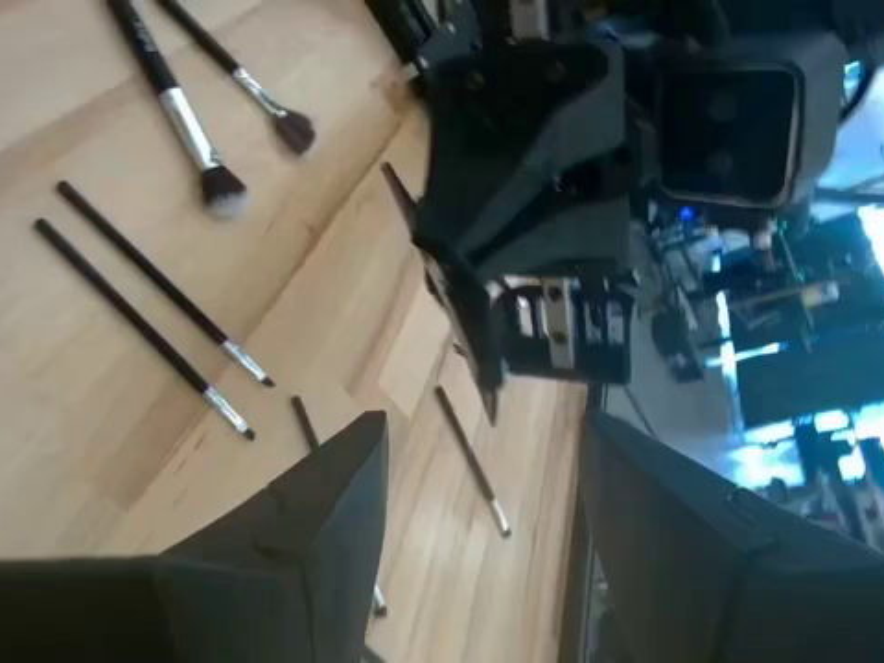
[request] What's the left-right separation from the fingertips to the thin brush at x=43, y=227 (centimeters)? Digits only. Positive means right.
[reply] -18.0
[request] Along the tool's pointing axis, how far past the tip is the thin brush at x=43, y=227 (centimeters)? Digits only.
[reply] 16.1
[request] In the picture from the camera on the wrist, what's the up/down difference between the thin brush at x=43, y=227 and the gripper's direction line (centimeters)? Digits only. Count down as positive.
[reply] -0.9
